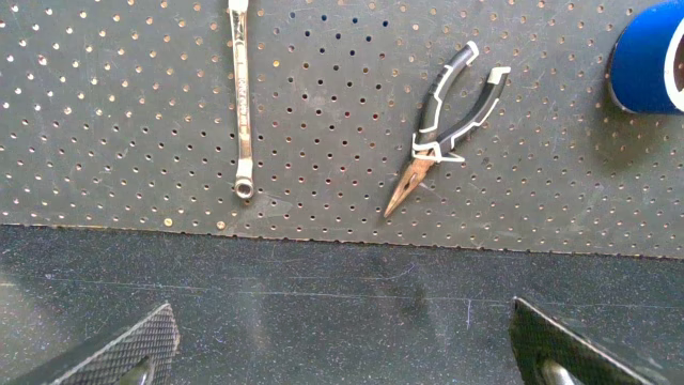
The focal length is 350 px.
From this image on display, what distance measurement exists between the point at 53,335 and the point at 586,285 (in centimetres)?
45.6

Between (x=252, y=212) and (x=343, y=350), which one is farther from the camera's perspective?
(x=252, y=212)

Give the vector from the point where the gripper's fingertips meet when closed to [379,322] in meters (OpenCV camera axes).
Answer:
(0.036, 0.069, 0.183)

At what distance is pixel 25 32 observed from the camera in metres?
0.283

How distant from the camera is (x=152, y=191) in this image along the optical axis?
1.100 feet

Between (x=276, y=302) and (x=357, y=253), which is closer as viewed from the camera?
(x=276, y=302)

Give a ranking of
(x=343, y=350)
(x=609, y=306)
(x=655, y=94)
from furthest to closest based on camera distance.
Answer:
1. (x=609, y=306)
2. (x=655, y=94)
3. (x=343, y=350)

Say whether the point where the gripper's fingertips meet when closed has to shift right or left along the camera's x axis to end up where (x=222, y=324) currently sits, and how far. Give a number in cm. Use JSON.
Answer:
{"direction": "left", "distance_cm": 8.7}

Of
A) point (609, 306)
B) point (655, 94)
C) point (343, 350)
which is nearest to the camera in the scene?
point (343, 350)

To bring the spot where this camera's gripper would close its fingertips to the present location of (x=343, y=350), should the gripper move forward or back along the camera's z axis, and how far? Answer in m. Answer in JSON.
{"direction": "forward", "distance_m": 0.159}

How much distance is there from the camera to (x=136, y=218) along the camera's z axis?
1.133ft

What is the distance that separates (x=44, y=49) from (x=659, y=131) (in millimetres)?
558

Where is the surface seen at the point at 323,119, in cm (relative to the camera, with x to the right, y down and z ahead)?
(-1.0, -6.8, 31.7)

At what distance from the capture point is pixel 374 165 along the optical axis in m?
0.334

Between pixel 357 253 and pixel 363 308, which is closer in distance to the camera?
pixel 363 308

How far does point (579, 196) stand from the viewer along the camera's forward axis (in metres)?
0.350

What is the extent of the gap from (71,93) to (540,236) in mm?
473

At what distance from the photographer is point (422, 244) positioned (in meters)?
0.367

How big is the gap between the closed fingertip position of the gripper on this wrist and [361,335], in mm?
187

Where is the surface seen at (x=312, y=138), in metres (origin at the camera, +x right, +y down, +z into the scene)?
(-0.021, -0.051, 0.323)

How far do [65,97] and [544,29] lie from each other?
421 mm

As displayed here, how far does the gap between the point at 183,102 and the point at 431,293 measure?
11.01 inches

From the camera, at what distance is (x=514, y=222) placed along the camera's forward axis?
1.182 feet

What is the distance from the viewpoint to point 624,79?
0.992 feet

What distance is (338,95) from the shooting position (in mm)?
310

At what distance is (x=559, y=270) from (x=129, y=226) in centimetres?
43.9

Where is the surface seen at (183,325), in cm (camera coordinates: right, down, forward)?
(-11.6, 10.1, 26.3)
